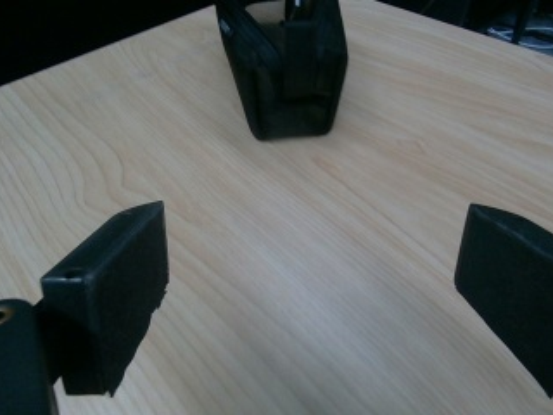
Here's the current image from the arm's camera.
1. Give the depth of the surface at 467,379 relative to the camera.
0.160 m from the camera.
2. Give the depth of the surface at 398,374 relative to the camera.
0.163 m from the camera.
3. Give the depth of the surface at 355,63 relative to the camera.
0.339 m from the camera.
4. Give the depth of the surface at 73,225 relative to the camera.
0.224 m from the camera.
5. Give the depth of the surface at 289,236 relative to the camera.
0.214 m from the camera.
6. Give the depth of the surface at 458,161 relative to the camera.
0.250 m from the camera.
